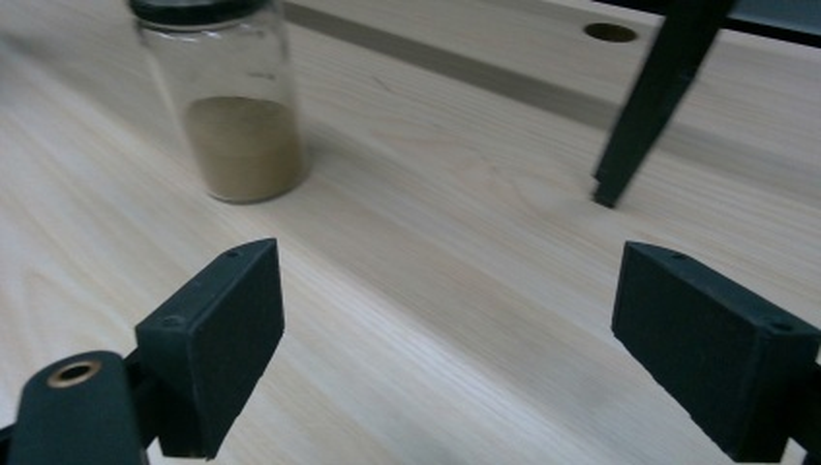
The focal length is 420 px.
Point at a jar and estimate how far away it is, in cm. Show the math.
Location: (215, 41)
Endpoints: (169, 105), (293, 83)
Span in the image = √((293 − 169)² + (105 − 83)²) = 126 px
Real span ≈ 3.2 cm
Distance = focal length × real span / span in the image = 420 × 3.2 / 126 = 10.7 cm
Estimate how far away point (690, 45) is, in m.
0.092
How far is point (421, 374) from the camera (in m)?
0.088
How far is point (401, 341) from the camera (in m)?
0.094
